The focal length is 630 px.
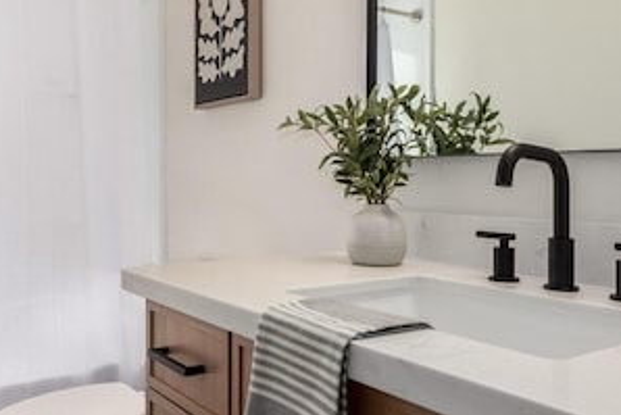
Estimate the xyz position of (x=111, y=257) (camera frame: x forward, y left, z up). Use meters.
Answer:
(2.21, 0.72, -0.18)

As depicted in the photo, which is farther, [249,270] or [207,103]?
[207,103]

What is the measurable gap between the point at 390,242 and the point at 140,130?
4.58 feet

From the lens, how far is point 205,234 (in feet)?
6.61

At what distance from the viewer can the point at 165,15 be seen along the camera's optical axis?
2190 mm

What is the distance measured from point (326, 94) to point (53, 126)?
1.06m

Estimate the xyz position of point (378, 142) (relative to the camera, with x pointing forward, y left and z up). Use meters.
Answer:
(1.24, -0.13, 0.13)

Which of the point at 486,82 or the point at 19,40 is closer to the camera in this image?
the point at 486,82

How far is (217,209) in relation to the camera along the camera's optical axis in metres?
1.94

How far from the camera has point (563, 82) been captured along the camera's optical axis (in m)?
1.09

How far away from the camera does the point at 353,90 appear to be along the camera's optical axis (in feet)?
4.73

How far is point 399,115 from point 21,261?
54.4 inches

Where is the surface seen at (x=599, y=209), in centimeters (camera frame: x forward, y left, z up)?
(105, -46, 0)

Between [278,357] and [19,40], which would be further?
[19,40]

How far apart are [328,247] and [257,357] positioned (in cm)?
74

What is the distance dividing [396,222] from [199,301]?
43 centimetres

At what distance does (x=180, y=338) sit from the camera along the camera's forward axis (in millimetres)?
1042

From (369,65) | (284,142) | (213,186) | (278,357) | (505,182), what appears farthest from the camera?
(213,186)

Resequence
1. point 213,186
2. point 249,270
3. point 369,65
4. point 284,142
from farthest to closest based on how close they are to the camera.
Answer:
point 213,186 → point 284,142 → point 369,65 → point 249,270

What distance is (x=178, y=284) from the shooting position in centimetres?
101

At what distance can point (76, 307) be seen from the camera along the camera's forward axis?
7.00ft

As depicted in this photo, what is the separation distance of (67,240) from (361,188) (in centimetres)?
127

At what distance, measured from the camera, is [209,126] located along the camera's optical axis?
198 cm
